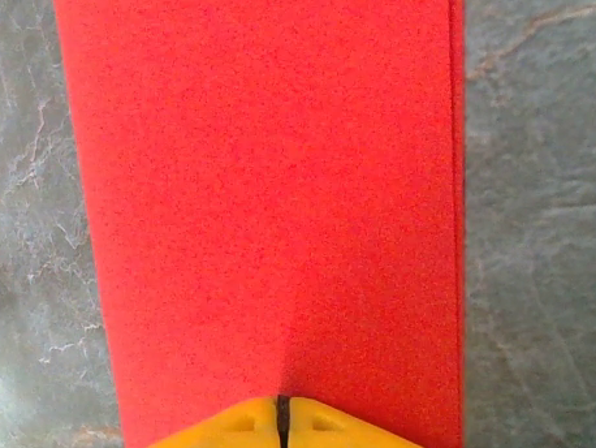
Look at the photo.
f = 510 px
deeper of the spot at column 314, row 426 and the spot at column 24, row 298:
The spot at column 24, row 298
